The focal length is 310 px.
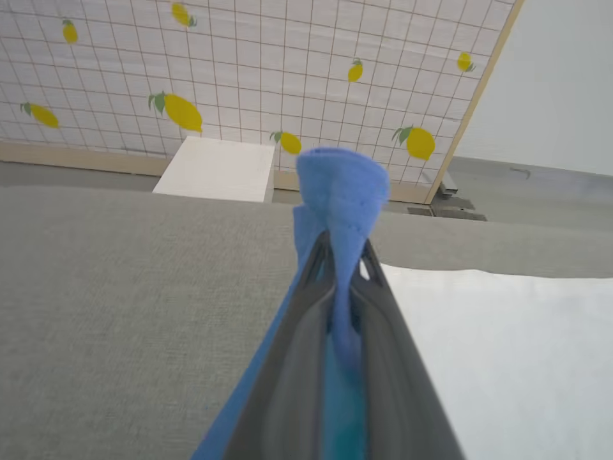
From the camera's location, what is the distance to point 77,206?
0.323m

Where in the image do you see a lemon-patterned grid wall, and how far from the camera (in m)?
[209,64], 0.679 m

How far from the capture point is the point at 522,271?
1.001 ft

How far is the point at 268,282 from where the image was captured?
0.887 feet

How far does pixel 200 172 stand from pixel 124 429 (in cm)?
59.6

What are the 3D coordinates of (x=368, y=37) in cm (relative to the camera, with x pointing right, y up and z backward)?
(12.6, 39.8, -62.4)

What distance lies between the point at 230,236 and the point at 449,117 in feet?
2.185

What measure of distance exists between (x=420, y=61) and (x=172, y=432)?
29.25 inches

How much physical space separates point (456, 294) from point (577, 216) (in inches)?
44.25

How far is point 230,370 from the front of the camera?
21.7 cm

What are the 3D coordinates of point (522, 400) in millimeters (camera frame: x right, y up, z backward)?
(153, -121, -212)

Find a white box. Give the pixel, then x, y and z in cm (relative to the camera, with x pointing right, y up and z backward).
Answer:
(218,168), at (-20.1, 14.1, -73.5)

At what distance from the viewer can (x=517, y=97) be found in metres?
0.861

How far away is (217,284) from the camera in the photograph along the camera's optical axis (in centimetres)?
26.5

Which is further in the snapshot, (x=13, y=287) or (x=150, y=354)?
(x=13, y=287)

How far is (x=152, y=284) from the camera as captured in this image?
26.2 cm

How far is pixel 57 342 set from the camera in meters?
0.224

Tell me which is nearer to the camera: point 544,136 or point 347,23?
point 347,23

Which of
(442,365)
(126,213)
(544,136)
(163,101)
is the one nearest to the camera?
(442,365)
